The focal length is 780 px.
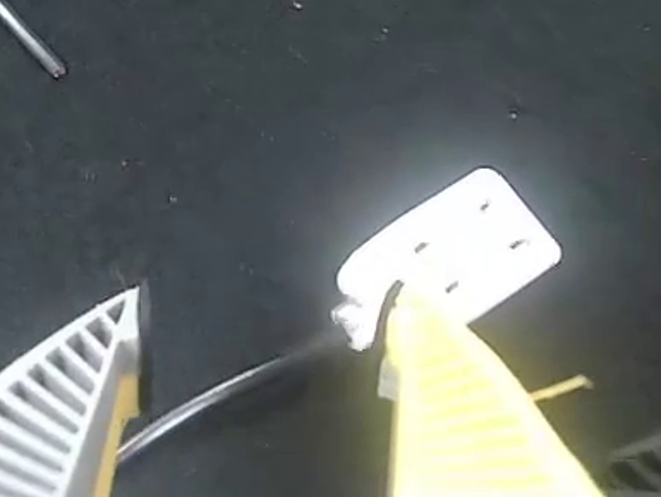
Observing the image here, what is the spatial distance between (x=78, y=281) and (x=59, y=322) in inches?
0.47

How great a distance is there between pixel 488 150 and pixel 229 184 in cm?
7.6

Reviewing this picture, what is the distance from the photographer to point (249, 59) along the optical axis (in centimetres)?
23.3

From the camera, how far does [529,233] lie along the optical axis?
0.651 feet

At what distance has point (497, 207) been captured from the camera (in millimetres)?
200

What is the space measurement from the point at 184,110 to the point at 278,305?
0.064m

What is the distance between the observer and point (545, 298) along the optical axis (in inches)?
8.56

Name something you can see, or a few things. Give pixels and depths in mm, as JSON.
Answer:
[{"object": "white outlet socket", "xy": [452, 250], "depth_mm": 194}]

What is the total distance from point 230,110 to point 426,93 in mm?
59

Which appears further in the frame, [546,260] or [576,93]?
[576,93]

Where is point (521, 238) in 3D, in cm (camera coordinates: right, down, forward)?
(4.6, -0.3, 19.8)

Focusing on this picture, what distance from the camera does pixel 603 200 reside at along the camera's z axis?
9.14 inches

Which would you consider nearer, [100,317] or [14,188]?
[100,317]

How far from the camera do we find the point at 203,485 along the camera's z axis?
7.28 inches

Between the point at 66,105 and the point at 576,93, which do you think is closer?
the point at 66,105

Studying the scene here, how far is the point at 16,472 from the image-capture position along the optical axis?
87 mm

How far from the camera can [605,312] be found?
0.717ft

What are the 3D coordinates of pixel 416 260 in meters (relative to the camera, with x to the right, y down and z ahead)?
(0.020, 0.003, 0.192)
